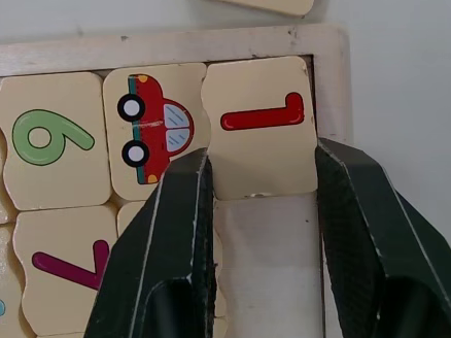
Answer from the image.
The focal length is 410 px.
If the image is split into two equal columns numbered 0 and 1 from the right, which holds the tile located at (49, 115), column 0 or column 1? Column 1
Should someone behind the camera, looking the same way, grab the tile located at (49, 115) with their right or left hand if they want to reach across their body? Right
